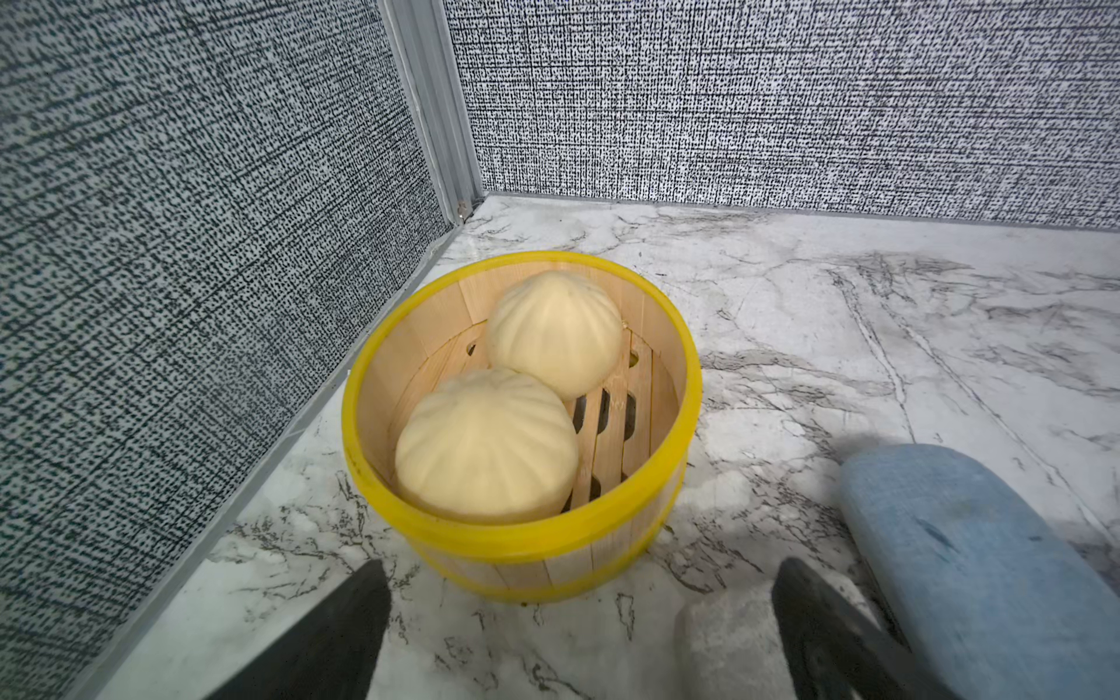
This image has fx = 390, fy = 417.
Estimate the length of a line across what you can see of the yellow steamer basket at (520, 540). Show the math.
Real size ~ 14.9 cm
Edges: (408, 541), (660, 291)
Size in pixels = sqrt((660 - 408)**2 + (541 - 291)**2) = 355 px
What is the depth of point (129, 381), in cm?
21.0
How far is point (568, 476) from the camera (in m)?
0.149
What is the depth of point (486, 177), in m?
0.454
